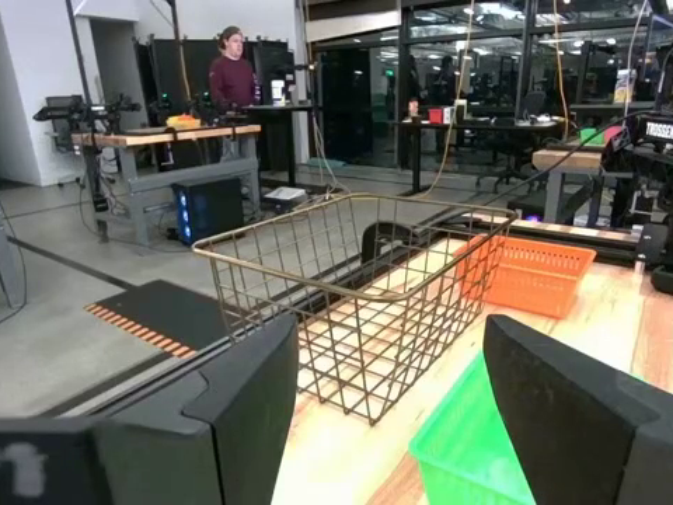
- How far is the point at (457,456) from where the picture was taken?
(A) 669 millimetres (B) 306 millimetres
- B
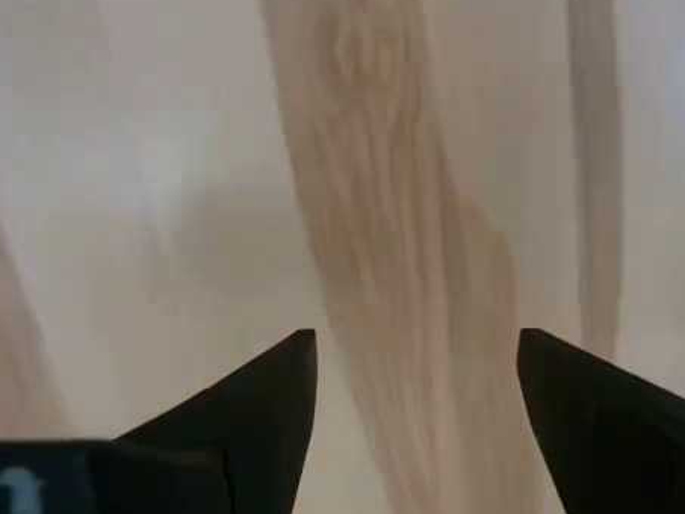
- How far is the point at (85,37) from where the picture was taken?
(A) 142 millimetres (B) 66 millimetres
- A
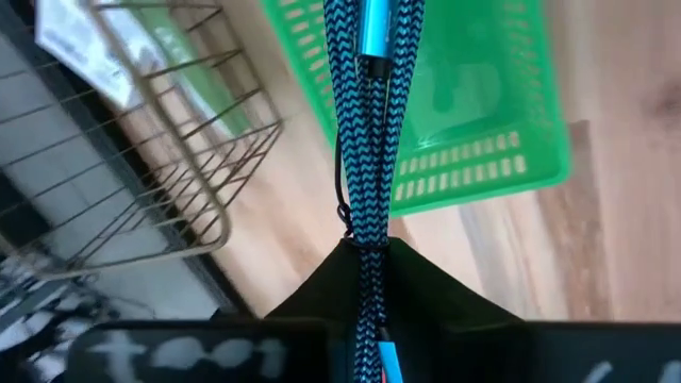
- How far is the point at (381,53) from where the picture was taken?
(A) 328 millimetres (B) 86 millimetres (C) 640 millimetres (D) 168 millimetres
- B
